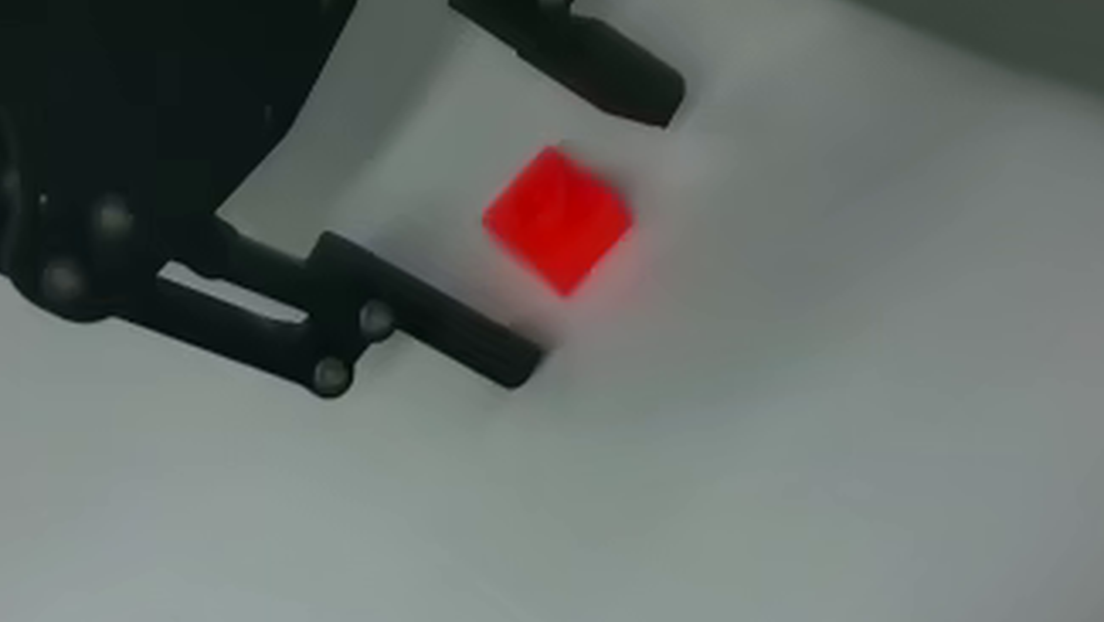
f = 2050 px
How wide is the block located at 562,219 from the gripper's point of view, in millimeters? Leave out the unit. 18
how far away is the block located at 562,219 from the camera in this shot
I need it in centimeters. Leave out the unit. 30.3
